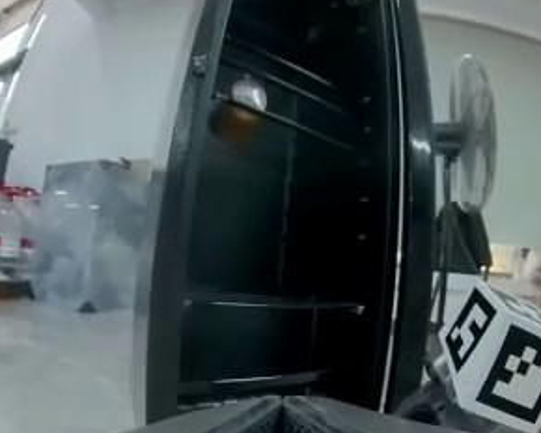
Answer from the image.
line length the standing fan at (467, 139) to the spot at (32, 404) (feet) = 6
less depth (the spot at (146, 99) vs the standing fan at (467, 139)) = standing fan at (467, 139)
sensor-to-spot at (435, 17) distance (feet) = 7
